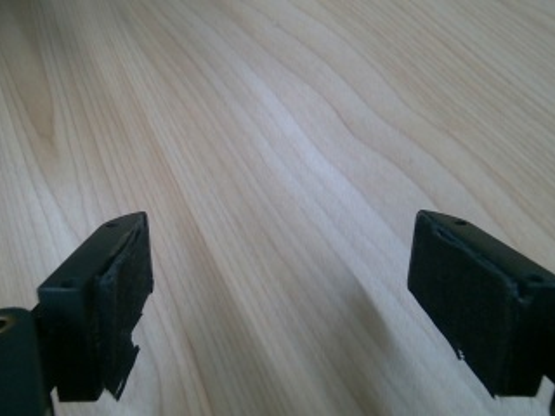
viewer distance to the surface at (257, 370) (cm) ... 11
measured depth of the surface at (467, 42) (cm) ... 17
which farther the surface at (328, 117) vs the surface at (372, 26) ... surface at (372, 26)
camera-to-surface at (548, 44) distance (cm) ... 17
